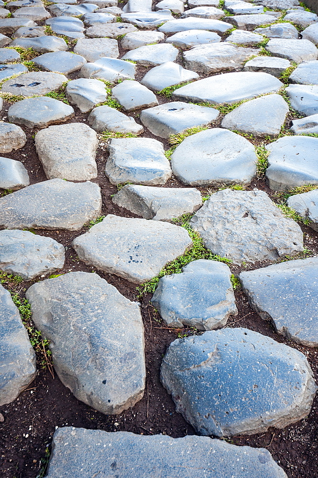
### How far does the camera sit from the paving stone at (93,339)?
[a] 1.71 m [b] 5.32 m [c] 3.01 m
a

